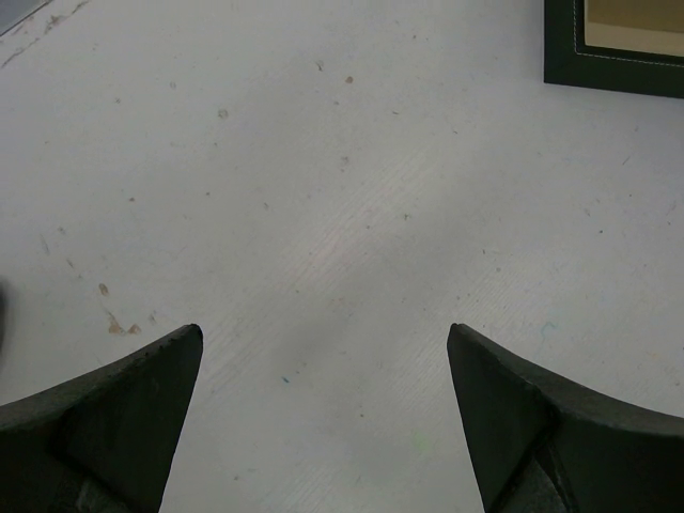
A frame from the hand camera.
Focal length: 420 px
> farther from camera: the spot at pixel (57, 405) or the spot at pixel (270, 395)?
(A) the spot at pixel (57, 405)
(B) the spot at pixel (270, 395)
B
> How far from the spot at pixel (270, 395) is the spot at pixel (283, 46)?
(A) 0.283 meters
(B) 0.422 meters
A
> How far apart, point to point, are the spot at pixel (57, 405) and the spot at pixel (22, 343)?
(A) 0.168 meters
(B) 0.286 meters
B
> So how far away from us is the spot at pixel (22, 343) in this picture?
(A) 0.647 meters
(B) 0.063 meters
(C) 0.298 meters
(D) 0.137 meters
C
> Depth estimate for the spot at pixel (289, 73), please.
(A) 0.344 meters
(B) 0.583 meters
A
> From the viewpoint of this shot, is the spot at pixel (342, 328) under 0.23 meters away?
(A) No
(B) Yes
A
